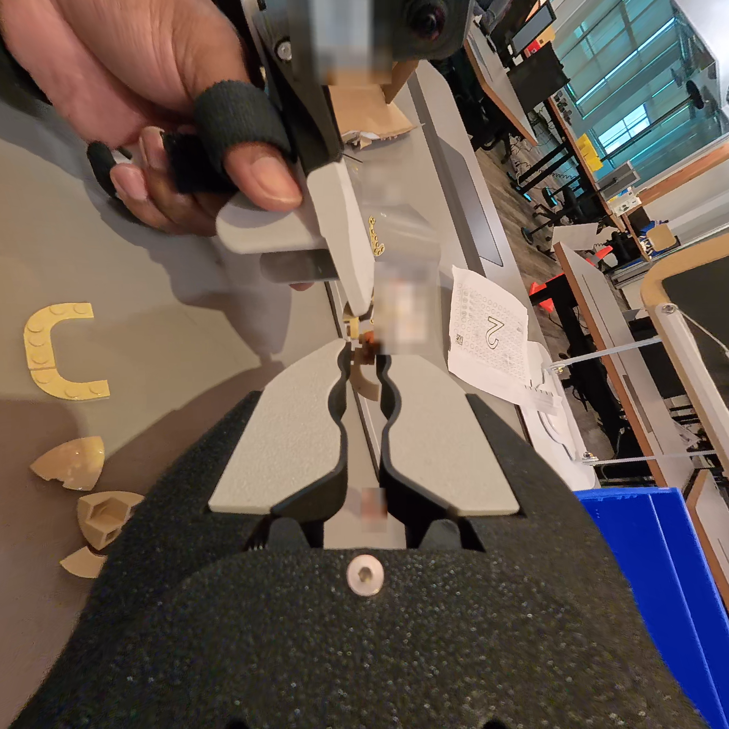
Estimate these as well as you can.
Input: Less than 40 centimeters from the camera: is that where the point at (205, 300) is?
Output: Yes
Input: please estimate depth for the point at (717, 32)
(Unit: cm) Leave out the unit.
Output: 445.3
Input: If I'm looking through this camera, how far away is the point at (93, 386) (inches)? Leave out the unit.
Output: 5.6
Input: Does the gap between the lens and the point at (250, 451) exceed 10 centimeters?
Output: No
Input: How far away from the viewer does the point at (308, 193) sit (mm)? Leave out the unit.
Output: 120
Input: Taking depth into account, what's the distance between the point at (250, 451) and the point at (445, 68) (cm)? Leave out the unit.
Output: 330.6
